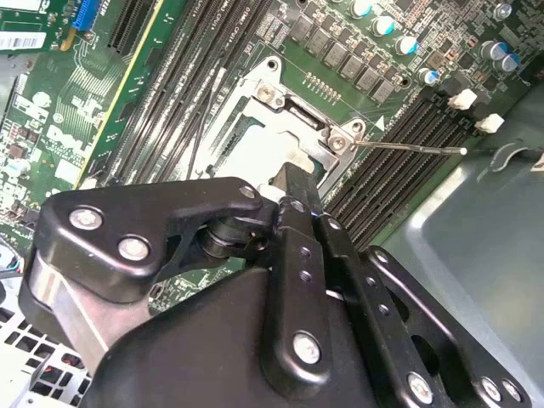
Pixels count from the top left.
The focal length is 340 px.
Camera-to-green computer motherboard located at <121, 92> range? Around 14.8 centimeters
